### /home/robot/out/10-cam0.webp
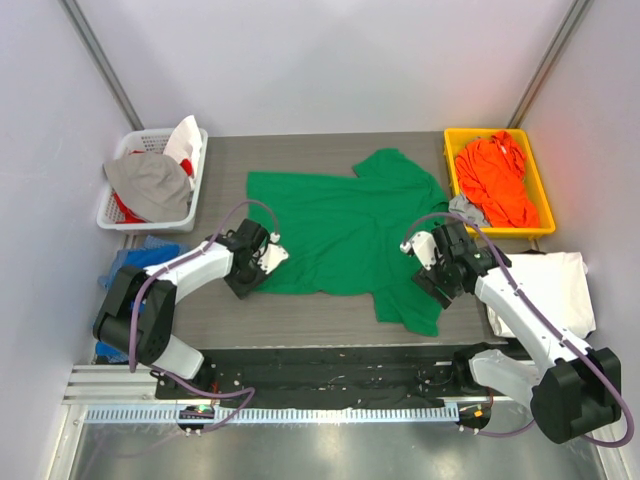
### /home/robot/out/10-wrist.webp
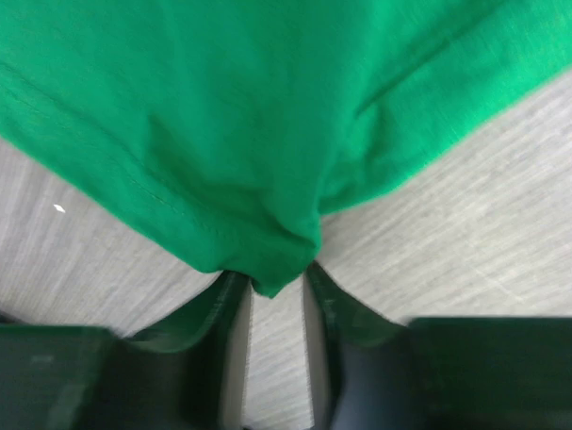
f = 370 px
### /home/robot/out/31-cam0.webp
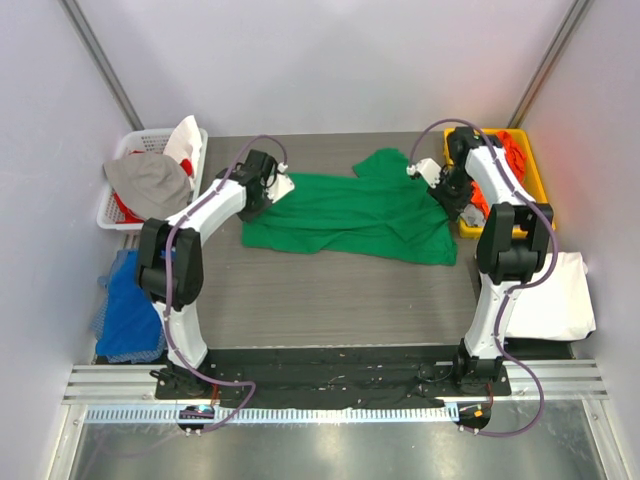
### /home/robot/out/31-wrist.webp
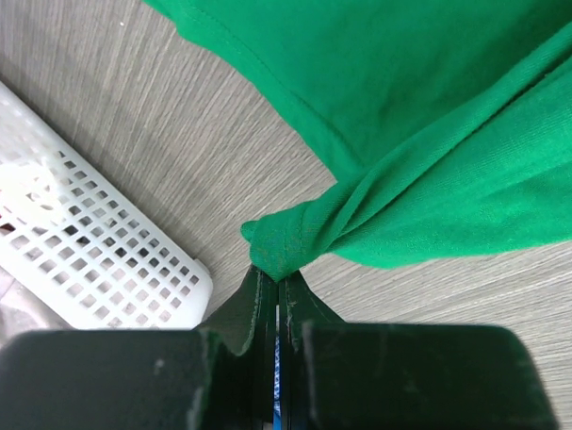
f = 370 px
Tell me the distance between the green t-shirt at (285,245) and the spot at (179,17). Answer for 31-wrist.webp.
124 millimeters or so.
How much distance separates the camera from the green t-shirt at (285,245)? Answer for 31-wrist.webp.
Looks like 134 millimeters.
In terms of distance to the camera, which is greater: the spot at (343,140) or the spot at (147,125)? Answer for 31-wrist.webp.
The spot at (147,125) lies farther out.
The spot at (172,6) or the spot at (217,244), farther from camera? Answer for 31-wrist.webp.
The spot at (217,244) is further.
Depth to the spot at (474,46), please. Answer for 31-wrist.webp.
I'd estimate 139 millimeters.
